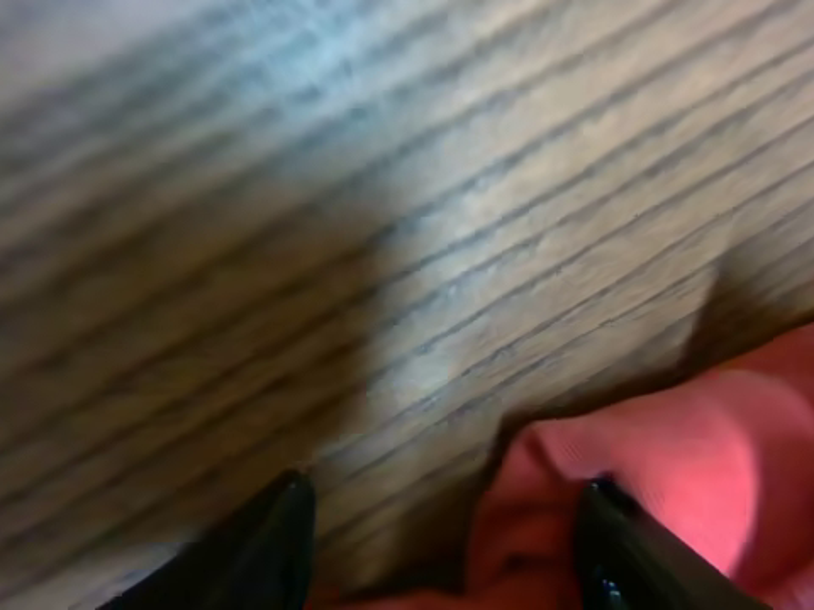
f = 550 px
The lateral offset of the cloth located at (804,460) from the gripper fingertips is 6.8 cm to the right.
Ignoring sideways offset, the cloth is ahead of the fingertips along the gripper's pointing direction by 0.9 cm.
